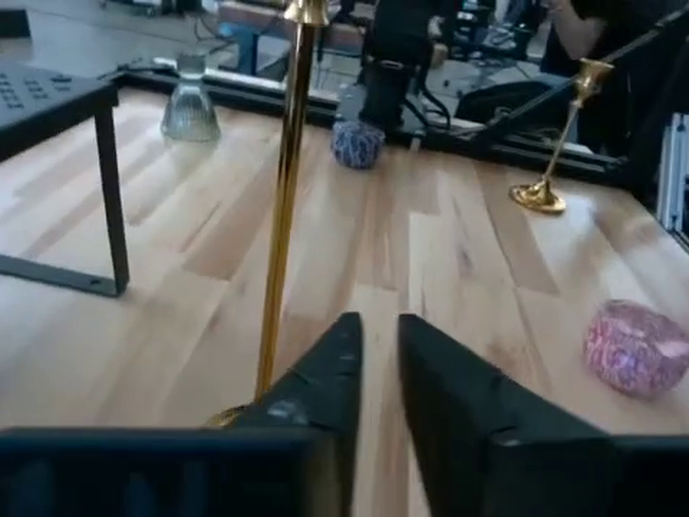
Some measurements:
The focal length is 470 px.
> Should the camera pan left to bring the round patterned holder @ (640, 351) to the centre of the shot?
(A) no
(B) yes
A
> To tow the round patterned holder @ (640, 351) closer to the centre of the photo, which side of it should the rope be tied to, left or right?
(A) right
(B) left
B
